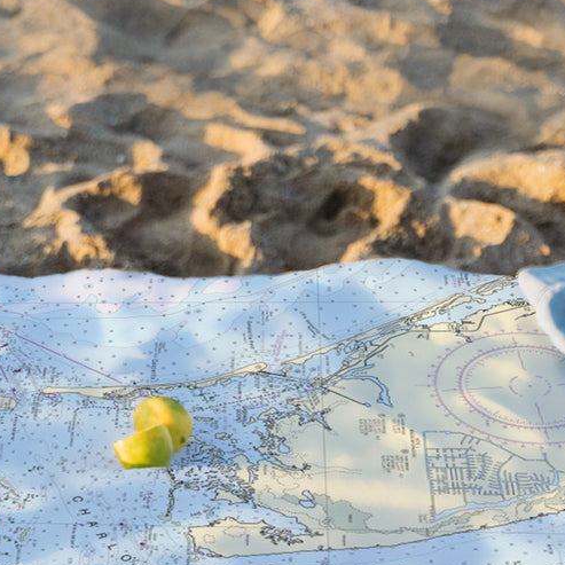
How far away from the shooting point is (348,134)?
309cm

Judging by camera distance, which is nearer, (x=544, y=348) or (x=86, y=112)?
(x=544, y=348)

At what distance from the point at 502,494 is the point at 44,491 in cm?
67

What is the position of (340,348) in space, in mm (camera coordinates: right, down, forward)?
(97, 110, 2490)

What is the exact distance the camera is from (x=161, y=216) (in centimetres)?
294

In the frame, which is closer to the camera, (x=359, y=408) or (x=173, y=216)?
(x=359, y=408)

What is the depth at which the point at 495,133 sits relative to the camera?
3112 mm

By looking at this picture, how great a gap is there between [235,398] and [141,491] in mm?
261

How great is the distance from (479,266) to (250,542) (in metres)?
0.90

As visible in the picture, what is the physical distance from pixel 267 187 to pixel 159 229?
9.1 inches

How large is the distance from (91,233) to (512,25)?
44.2 inches

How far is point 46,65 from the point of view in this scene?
328 cm

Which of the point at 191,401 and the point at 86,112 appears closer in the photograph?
the point at 191,401

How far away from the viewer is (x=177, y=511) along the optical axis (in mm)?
2165

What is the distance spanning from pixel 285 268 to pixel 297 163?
290mm

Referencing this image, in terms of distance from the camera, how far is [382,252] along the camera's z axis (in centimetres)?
284

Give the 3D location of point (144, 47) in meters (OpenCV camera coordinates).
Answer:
(-0.31, -0.52, 3.34)

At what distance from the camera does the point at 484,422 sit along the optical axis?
2.34 m

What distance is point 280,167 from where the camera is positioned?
300 centimetres

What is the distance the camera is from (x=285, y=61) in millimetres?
3283

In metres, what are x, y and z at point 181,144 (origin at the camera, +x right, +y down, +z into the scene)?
(-0.21, -0.28, 3.09)

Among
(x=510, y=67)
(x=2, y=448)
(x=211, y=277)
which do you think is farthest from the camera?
(x=510, y=67)

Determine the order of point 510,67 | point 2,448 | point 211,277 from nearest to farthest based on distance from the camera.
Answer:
1. point 2,448
2. point 211,277
3. point 510,67
